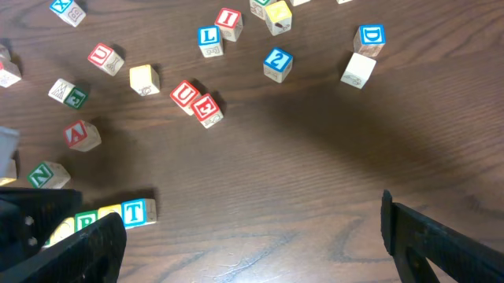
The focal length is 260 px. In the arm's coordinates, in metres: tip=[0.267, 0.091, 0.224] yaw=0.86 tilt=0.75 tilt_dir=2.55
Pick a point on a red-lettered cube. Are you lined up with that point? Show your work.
Red-lettered cube: pixel (205, 108)
Spot straight below the gripper: (269, 226)
Error right in the picture ~ -0.079 m
Error up in the picture ~ 0.144 m
Picture right, in the arm's axes = (cos(yaw), sin(yaw)) = (cos(0.86), sin(0.86)) = (0.652, 0.758)
Picture up, in the arm's axes = (-sin(yaw), cos(yaw)) = (-0.758, 0.652)
Move = error right * picture right + error up * picture up = -0.079 * (0.652, 0.758) + 0.144 * (-0.758, 0.652) = (-0.161, 0.034) m
Goal = tip + move = (0.267, 0.091) + (-0.161, 0.034) = (0.106, 0.125) m
Length of the move = sqrt((-0.161)**2 + 0.034**2) = 0.165 m
Lined up (within 0.02 m)? 0.165 >= 0.02, so no
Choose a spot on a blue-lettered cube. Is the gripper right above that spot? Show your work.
Blue-lettered cube: pixel (138, 208)
Spot straight below the gripper: (269, 226)
Error right in the picture ~ -0.155 m
Error up in the picture ~ 0.019 m
Picture right, in the arm's axes = (cos(yaw), sin(yaw)) = (cos(0.86), sin(0.86)) = (0.652, 0.758)
Picture up, in the arm's axes = (-sin(yaw), cos(yaw)) = (-0.758, 0.652)
Move = error right * picture right + error up * picture up = -0.155 * (0.652, 0.758) + 0.019 * (-0.758, 0.652) = (-0.115, -0.105) m
Goal = tip + move = (0.267, 0.091) + (-0.115, -0.105) = (0.152, -0.014) m
Length of the move = sqrt((-0.115)**2 + (-0.105)**2) = 0.156 m
Lined up (within 0.02 m)? 0.156 >= 0.02, so no
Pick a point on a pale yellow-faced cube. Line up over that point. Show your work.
Pale yellow-faced cube: pixel (144, 77)
Spot straight below the gripper: (269, 226)
Error right in the picture ~ -0.168 m
Error up in the picture ~ 0.193 m
Picture right, in the arm's axes = (cos(yaw), sin(yaw)) = (cos(0.86), sin(0.86)) = (0.652, 0.758)
Picture up, in the arm's axes = (-sin(yaw), cos(yaw)) = (-0.758, 0.652)
Move = error right * picture right + error up * picture up = -0.168 * (0.652, 0.758) + 0.193 * (-0.758, 0.652) = (-0.256, -0.002) m
Goal = tip + move = (0.267, 0.091) + (-0.256, -0.002) = (0.011, 0.089) m
Length of the move = sqrt((-0.256)**2 + (-0.002)**2) = 0.256 m
Lined up before moving (within 0.02 m)? 0.256 >= 0.02, so no
